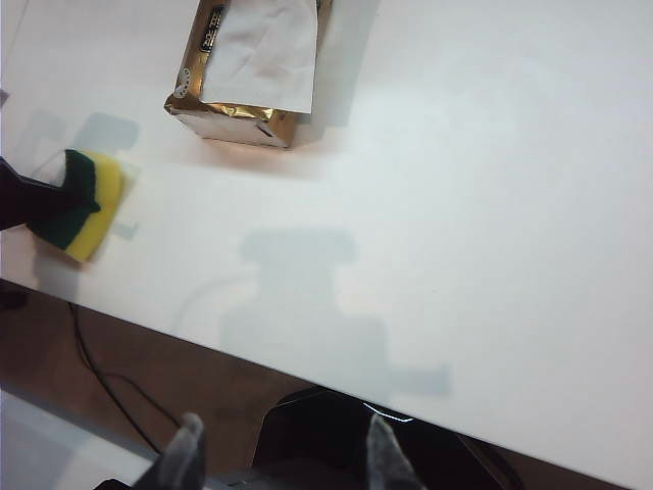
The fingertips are 232 millimeters off the table.
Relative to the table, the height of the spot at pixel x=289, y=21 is 56 millimeters.
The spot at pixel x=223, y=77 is 60 millimeters above the table.
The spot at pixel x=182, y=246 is 0 millimeters above the table.
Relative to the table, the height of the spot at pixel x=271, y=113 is 46 millimeters.
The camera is 322 millimeters above the table.
